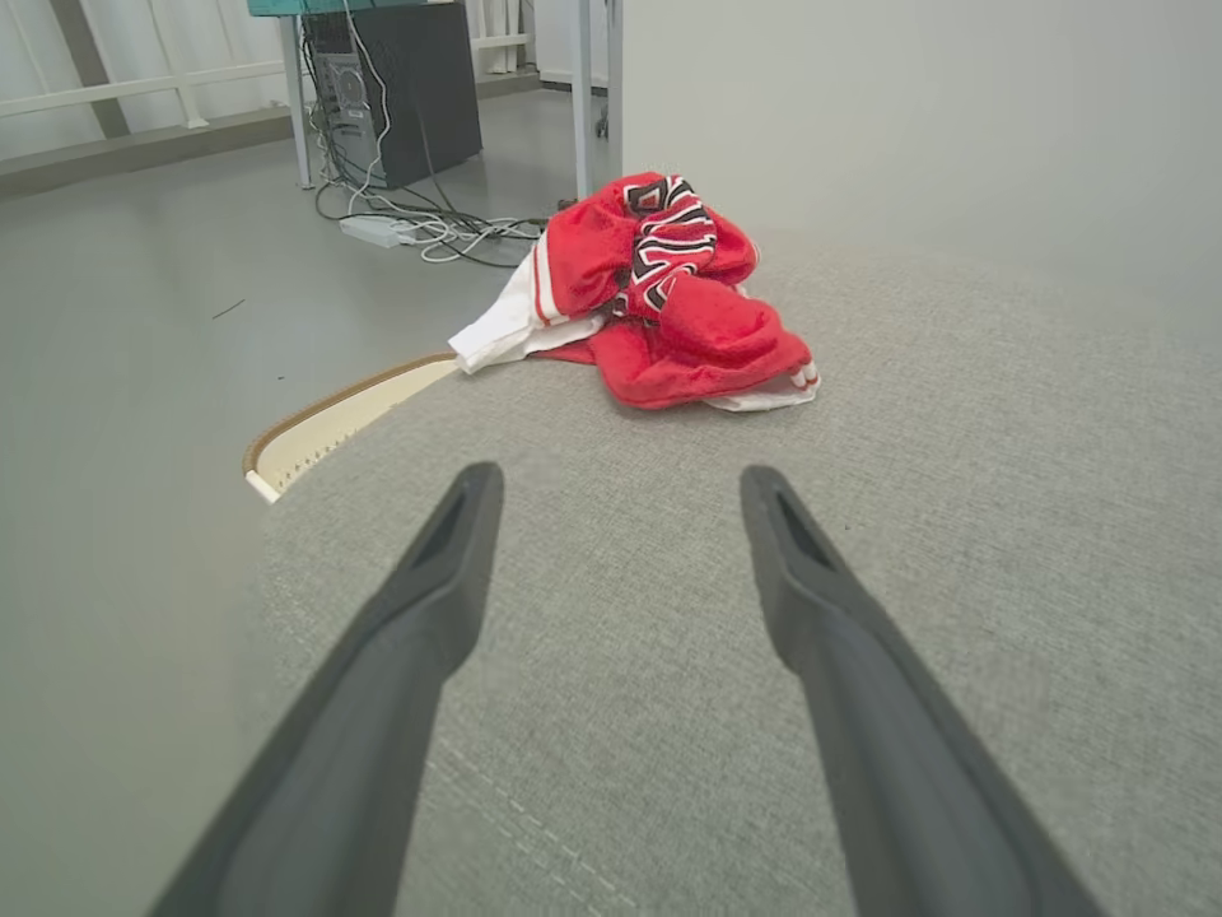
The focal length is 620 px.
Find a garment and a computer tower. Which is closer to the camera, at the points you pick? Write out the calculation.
Garment: at (621, 301), depth ~ 32.3 cm
Computer tower: at (418, 40), depth ~ 153.4 cm
Depths: 32.3 < 153.4
Closer: garment
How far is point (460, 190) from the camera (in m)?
1.682
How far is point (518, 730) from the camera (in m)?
0.186
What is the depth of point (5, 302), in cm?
125.1
